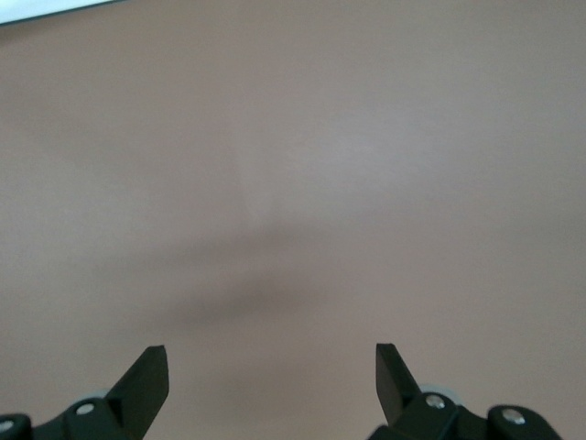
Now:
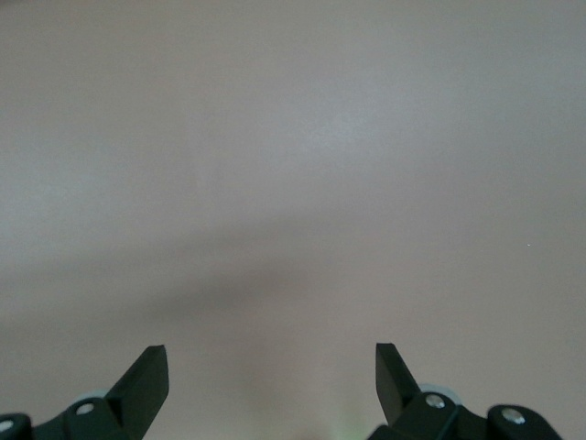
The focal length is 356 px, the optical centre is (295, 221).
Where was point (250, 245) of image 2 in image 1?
[309, 300]
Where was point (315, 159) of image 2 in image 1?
[390, 200]
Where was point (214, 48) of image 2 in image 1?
[273, 70]
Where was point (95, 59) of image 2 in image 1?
[136, 83]
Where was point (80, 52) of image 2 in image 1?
[120, 76]
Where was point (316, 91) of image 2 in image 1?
[393, 119]
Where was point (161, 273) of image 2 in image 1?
[202, 331]
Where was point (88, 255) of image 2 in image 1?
[119, 308]
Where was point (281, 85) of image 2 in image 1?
[351, 113]
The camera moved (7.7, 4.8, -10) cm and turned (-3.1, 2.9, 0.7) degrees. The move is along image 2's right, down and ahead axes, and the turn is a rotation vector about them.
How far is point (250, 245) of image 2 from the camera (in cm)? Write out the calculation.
In image 1: (309, 300)
Lens distortion: small
Without the rotation = (309, 300) rotated by (3.1, -2.9, -0.7) degrees = (292, 280)
Parallax in x = 292 - 250 = 42 px
Pixels from centre = 292 - 295 = -3 px
Depth = (focal length × move right - pixels from centre × move ahead) / parallax = (356 × 7.7 - (-3) × (-10)) / 42 = (2741.2 - 30) / 42 = 2711.2 / 42 = 64.6 cm
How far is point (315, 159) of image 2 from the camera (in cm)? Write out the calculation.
In image 1: (390, 200)
Lens distortion: small
Without the rotation = (390, 200) rotated by (3.1, -2.9, -0.7) degrees = (371, 180)
Parallax in x = 371 - 315 = 56 px
Pixels from centre = 371 - 295 = 76 px
Depth = (focal length × move right - pixels from centre × move ahead) / parallax = (356 × 7.7 - 76 × (-10)) / 56 = (2741.2 - (-760)) / 56 = 3501.2 / 56 = 62.5 cm
